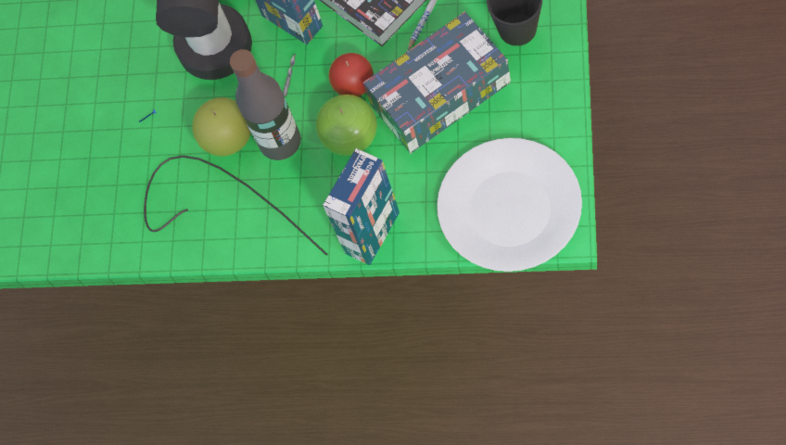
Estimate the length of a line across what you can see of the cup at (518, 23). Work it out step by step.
Real size ≈ 5.9 cm
Endpoints: (494, 23), (538, 23)
Size in pixels = 538 - 494 = 44 px
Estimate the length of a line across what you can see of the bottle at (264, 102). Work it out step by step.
Real size ≈ 5.9 cm
Endpoints: (242, 114), (283, 94)
Size in pixels = √((283 - 242)² + (114 - 94)²) = 46 px
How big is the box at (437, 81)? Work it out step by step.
Real size ≈ 17.9 cm
Endpoints: (382, 120), (492, 43)
Size in pixels = √((492 - 382)² + (120 - 43)²) = 134 px
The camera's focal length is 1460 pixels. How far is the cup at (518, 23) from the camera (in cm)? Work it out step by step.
Distance from the camera = focal length × real size / size in pixels = 1460 × 5.9 / 44 = 195.8 cm
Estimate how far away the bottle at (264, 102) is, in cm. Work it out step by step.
Distance from the camera = focal length × real size / size in pixels = 1460 × 5.9 / 46 = 187.3 cm
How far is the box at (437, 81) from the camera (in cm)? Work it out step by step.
Distance from the camera = focal length × real size / size in pixels = 1460 × 17.9 / 134 = 195.0 cm
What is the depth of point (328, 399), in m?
2.81
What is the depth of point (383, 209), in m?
1.87
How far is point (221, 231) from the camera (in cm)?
196.5
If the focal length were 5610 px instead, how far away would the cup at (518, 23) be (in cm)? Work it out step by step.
Distance from the camera = focal length × real size / size in pixels = 5610 × 5.9 / 44 = 752.2 cm
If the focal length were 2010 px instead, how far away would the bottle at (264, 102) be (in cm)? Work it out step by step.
Distance from the camera = focal length × real size / size in pixels = 2010 × 5.9 / 46 = 257.8 cm
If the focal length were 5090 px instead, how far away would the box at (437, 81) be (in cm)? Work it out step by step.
Distance from the camera = focal length × real size / size in pixels = 5090 × 17.9 / 134 = 679.9 cm
